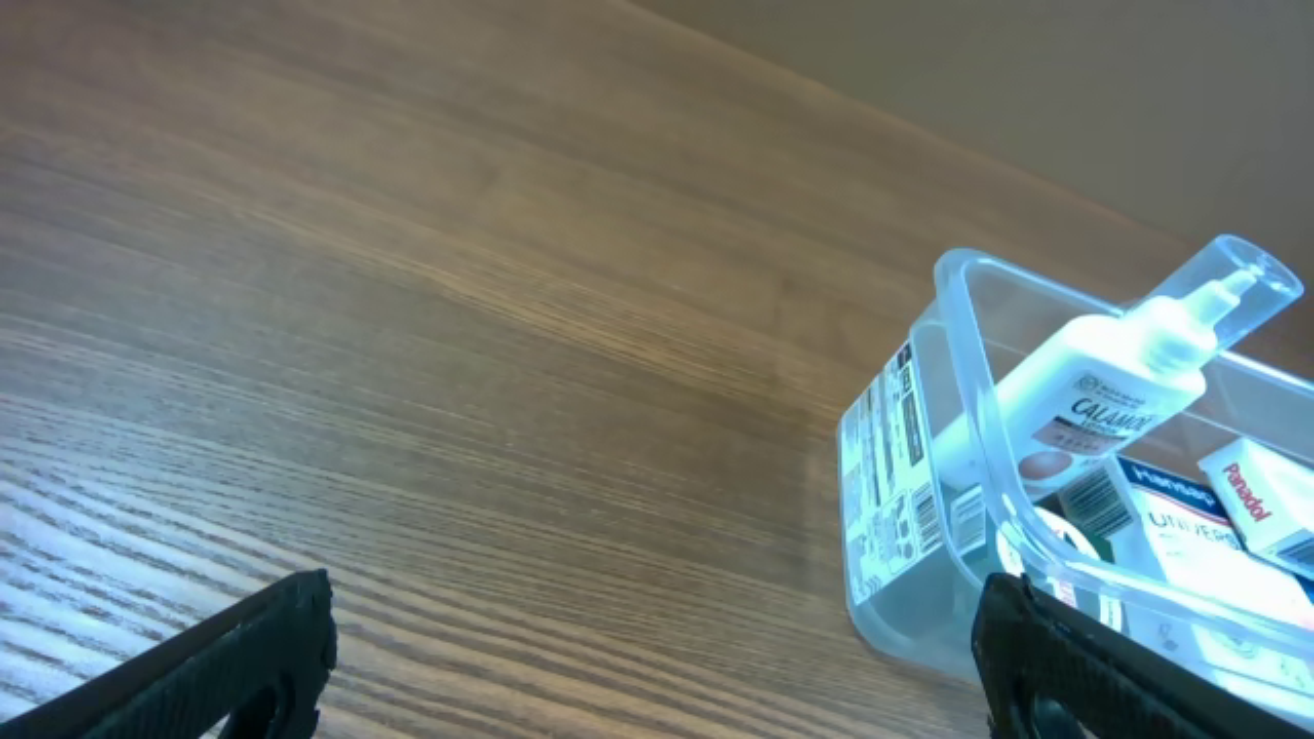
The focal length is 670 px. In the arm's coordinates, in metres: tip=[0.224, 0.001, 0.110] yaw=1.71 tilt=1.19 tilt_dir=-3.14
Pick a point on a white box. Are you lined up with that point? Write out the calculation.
White box: pixel (1261, 481)
Going straight down, the gripper lands: below the picture
Gap right in the picture ≈ 0.288 m
Gap up in the picture ≈ 0.110 m
Picture right, in the arm's axes = (cos(yaw), sin(yaw)) = (cos(1.71), sin(1.71)) = (-0.139, 0.990)
Picture up, in the arm's axes = (-sin(yaw), cos(yaw)) = (-0.990, -0.139)
Move = gap right × picture right + gap up × picture up = 0.288 × (-0.139, 0.990) + 0.110 × (-0.990, -0.139) = (-0.149, 0.270) m
New position = tip + move = (0.224, 0.001) + (-0.149, 0.270) = (0.075, 0.271) m
Length of the move = √((-0.149)² + 0.270²) = 0.308 m
Lined up (within 0.02 m)? 0.308 ≥ 0.02, so no
